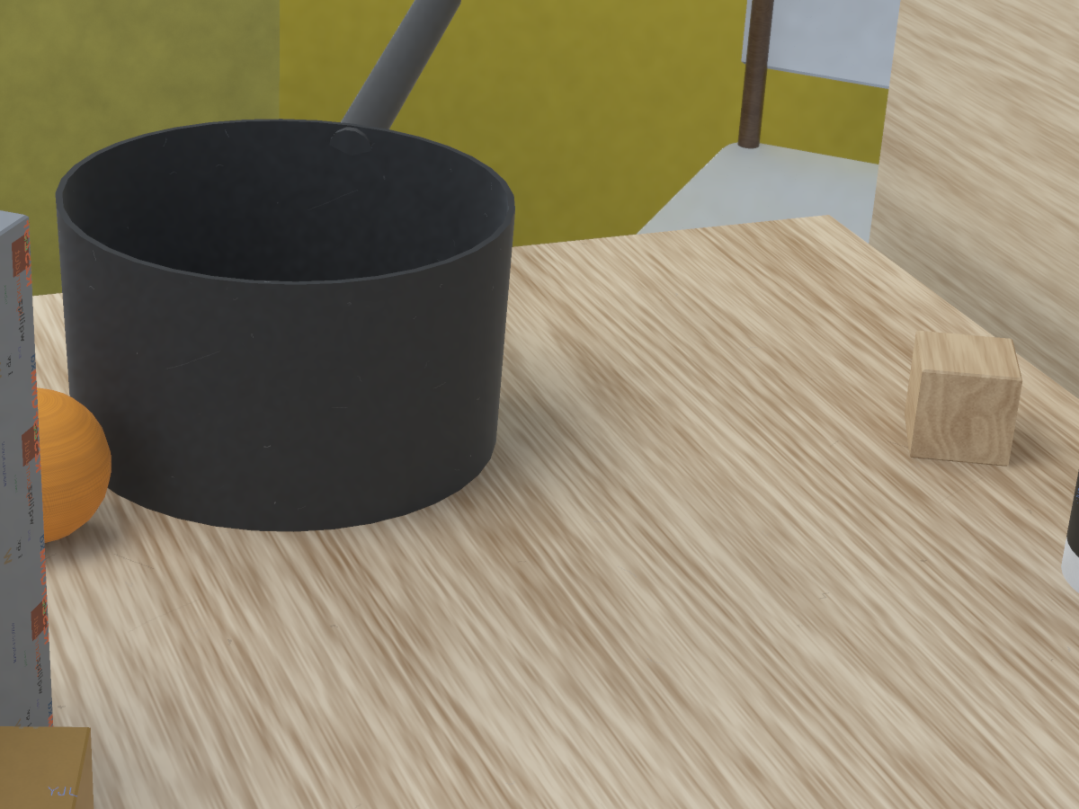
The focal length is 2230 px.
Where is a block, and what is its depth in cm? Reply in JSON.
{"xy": [962, 398], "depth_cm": 101.9}
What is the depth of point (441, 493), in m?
0.971
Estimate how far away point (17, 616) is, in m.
0.753
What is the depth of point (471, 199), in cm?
103.4
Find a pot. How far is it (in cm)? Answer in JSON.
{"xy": [290, 357], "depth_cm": 90.3}
